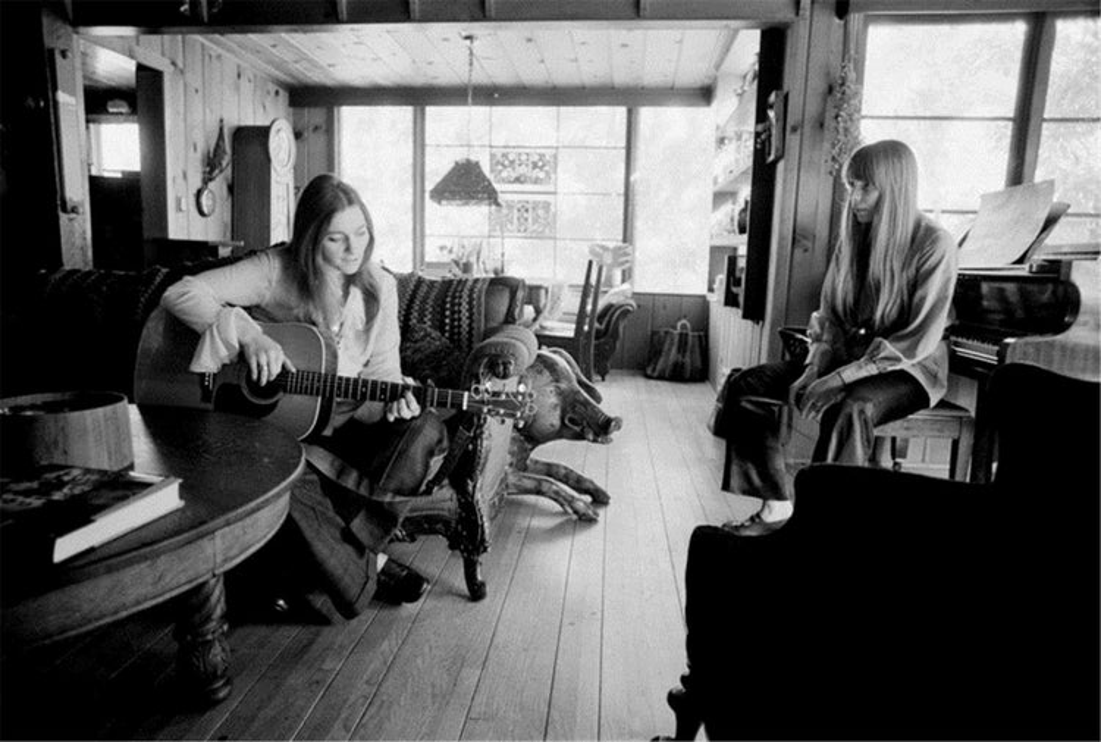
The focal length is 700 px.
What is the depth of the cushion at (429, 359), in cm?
249.6
